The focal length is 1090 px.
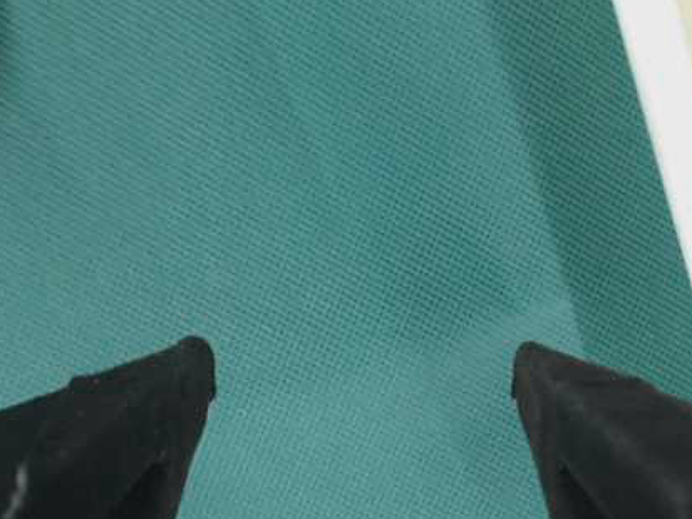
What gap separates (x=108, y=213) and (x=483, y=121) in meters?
0.078

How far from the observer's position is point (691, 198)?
18.5cm

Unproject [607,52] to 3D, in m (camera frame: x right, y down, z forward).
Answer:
(0.053, -0.042, 0.223)

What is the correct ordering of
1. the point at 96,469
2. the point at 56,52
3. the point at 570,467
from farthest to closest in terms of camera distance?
the point at 56,52, the point at 570,467, the point at 96,469

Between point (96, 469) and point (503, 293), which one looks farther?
point (503, 293)

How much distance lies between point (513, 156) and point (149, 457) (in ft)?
0.401

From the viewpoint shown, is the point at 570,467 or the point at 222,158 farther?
the point at 222,158

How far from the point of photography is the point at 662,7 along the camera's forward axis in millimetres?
181

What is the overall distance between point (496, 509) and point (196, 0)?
0.122m

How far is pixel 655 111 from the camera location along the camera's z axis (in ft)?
0.601

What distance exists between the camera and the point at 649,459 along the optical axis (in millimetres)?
100

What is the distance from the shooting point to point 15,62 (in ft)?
0.711

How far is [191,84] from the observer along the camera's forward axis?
0.219m

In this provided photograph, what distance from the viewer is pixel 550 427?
0.444 feet

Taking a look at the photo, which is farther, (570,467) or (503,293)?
(503,293)

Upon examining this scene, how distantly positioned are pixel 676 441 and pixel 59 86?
0.502 feet

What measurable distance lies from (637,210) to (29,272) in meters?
0.125

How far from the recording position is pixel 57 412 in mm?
114

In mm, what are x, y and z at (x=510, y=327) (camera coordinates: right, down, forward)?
(35, 14, 228)

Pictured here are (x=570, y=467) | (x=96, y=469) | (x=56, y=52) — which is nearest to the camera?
(x=96, y=469)

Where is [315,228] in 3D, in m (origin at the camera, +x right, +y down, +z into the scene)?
(-0.006, -0.006, 0.224)

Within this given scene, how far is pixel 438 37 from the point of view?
221 mm
